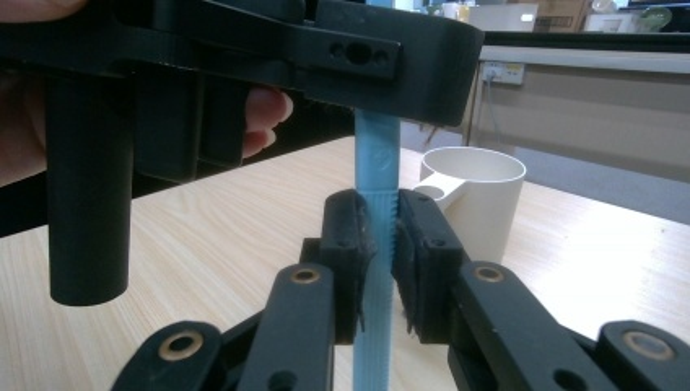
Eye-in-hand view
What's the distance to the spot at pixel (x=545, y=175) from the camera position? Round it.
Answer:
1.32 metres
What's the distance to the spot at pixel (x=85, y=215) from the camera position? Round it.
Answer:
0.12 metres
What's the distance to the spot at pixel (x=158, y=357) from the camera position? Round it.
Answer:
0.05 metres
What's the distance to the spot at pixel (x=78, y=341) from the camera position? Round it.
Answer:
0.24 metres
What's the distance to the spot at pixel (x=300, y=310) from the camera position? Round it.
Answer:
0.06 metres
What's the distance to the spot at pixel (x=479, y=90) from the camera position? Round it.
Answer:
1.31 metres
